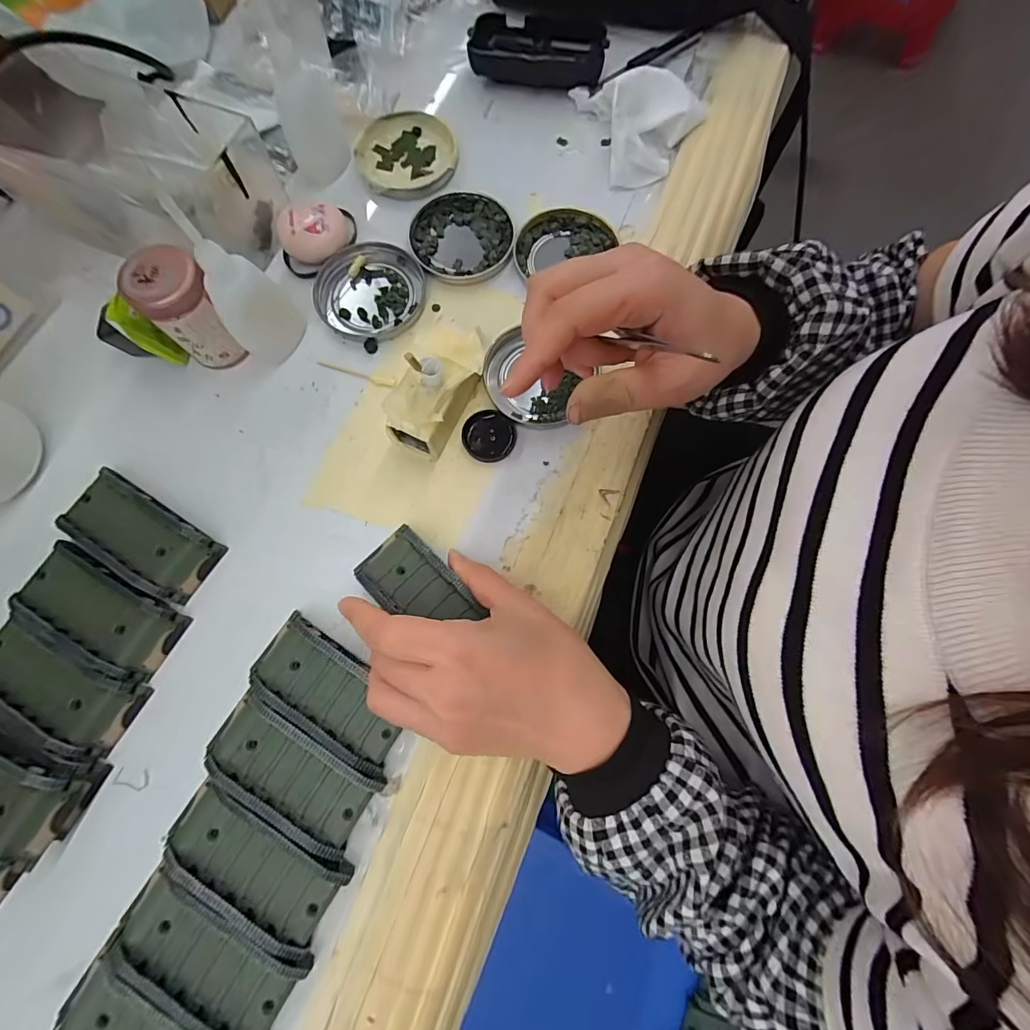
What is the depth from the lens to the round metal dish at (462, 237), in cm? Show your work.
Edge pixels: (409, 237), (514, 237)
True size parallel to the image plane ≈ 8.0 cm
Size in the image = 514 - 409 = 105 px
Focal length ≈ 450 px
Depth = focal length × true size / size in the image = 450 × 8.0 / 105 = 34.3 cm
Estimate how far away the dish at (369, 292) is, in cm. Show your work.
Edge pixels: (312, 292), (426, 292)
True size parallel to the image plane ≈ 8.4 cm
Size in the image = 426 - 312 = 114 px
Depth = focal length × true size / size in the image = 450 × 8.4 / 114 = 33.2 cm
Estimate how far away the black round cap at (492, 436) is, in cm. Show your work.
Edge pixels: (461, 436), (517, 436)
True size parallel to the image plane ≈ 3.8 cm
Size in the image = 517 - 461 = 56 px
Depth = focal length × true size / size in the image = 450 × 3.8 / 56 = 30.5 cm
